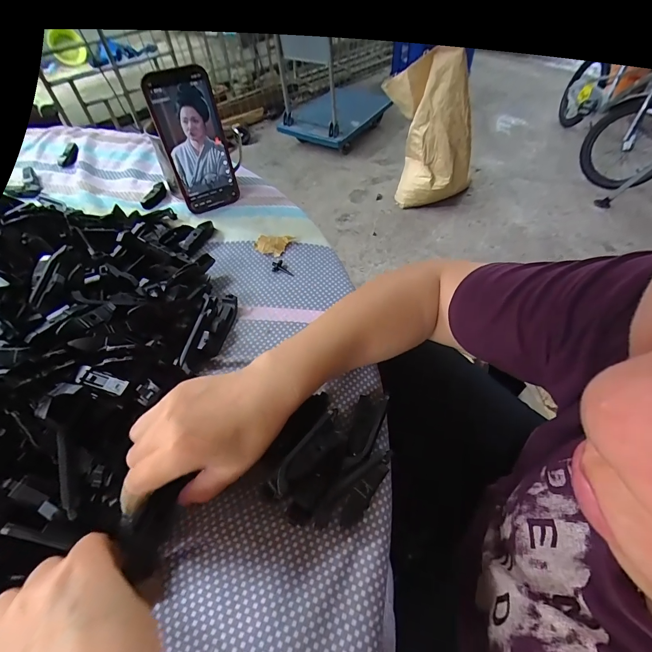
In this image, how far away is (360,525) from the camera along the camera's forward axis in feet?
0.81

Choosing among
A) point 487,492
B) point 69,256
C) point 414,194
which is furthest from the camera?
point 414,194

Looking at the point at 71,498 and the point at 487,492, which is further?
the point at 487,492

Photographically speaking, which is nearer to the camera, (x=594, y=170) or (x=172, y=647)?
(x=172, y=647)

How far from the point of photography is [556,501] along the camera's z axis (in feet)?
0.82

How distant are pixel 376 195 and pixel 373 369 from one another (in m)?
1.88

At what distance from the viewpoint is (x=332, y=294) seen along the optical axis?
1.263ft

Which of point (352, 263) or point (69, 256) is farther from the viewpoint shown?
point (352, 263)

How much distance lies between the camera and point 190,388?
238mm

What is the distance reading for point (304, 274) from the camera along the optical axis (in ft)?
1.33

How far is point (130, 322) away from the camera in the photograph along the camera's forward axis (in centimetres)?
30.9

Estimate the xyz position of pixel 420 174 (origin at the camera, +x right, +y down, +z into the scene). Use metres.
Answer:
(0.475, -0.760, 1.732)

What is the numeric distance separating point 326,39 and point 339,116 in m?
0.63

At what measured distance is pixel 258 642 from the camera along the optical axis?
0.21m

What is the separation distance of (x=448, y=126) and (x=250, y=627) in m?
1.95

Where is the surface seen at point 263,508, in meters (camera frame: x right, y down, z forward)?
(-0.046, 0.134, 0.254)

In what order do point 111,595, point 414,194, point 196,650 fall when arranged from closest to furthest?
1. point 111,595
2. point 196,650
3. point 414,194

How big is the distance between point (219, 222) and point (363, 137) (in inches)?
85.41

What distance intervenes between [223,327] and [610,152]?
2619 millimetres

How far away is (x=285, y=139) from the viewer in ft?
7.39

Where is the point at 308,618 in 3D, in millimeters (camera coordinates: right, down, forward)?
(-11, 183, 216)

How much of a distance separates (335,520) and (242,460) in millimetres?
83

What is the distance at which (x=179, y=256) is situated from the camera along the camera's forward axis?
1.352ft
